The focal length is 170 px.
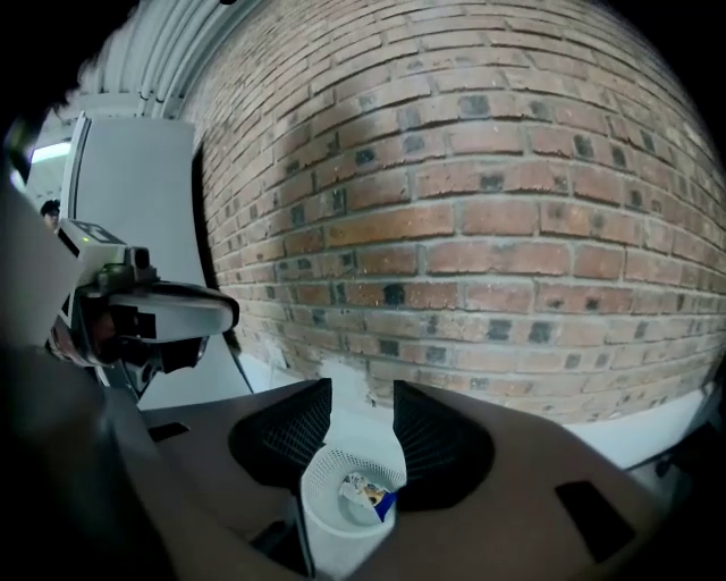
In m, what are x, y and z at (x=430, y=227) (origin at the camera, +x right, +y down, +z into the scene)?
(0.102, -0.106, 0.240)

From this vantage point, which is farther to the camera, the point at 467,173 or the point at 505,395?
the point at 505,395

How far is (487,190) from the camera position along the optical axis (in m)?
0.187

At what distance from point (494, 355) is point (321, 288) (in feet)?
1.207

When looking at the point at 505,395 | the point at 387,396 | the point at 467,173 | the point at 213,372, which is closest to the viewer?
the point at 467,173

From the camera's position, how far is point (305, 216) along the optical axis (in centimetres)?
33.3

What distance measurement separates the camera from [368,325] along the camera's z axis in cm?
34.9

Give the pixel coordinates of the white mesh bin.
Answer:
[330, 521]

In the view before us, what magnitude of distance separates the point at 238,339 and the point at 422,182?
95.6cm

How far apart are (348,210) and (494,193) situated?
23.4 centimetres

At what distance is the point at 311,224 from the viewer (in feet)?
1.093

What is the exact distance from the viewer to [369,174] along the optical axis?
9.89 inches

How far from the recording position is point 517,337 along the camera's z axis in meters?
0.225

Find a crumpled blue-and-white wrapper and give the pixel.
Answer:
[369, 495]

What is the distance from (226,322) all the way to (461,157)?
0.340 meters

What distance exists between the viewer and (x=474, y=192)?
0.643 feet

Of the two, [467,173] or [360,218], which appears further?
[360,218]

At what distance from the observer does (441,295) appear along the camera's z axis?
0.266m

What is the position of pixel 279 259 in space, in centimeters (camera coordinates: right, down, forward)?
(-21.5, -9.7, 41.0)
